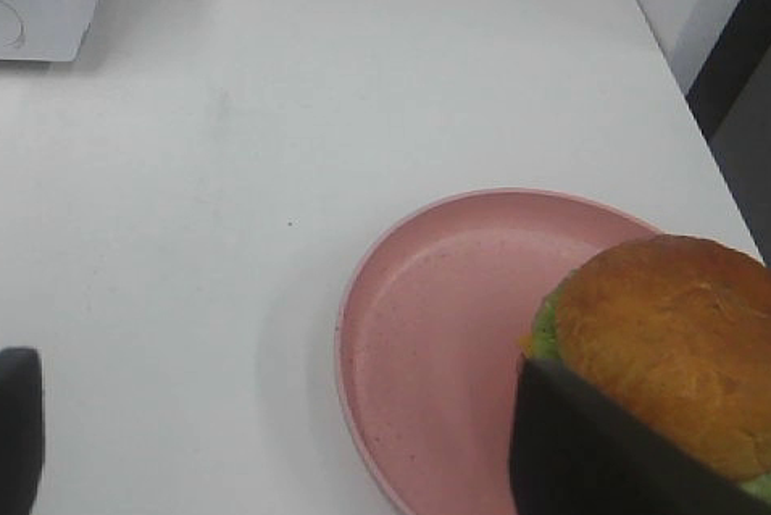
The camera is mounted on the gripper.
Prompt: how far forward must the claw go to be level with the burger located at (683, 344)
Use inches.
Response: 6.2in

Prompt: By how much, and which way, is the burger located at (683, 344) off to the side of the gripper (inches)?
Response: 5.9in right

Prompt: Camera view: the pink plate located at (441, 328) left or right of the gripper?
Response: Right

